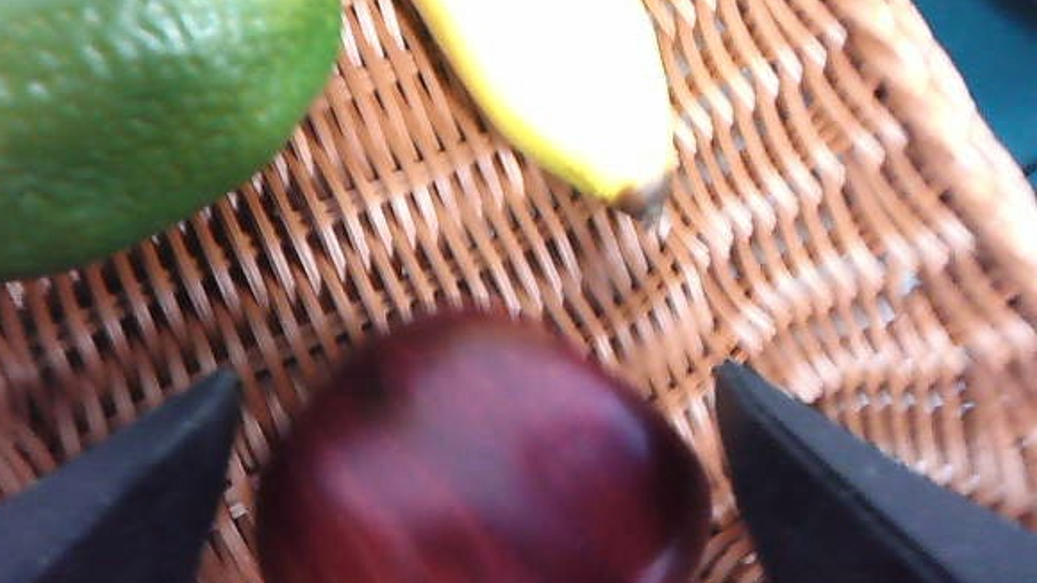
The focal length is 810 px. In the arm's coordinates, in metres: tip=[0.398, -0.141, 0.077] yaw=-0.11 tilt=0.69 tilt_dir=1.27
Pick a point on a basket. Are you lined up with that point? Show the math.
Basket: at (823, 32)
Going straight down, the gripper lands at: (485, 388)
Offset right in the image ≈ 0.061 m
Offset up in the image ≈ 0.063 m
Image right, in the arm's axes = (cos(yaw), sin(yaw)) = (cos(-0.11), sin(-0.11)) = (0.994, -0.110)
Image up, in the arm's axes = (-sin(yaw), cos(yaw)) = (0.110, 0.994)
Move = offset right · image right + offset up · image up = 0.061 · (0.994, -0.110) + 0.063 · (0.110, 0.994) = (0.068, 0.056) m
Goal = tip + move = (0.398, -0.141) + (0.068, 0.056) = (0.466, -0.085) m
Distance to move = √(0.068² + 0.056²) = 0.088 m
Lined up (within 0.02 m)? 0.088 ≥ 0.02, so no
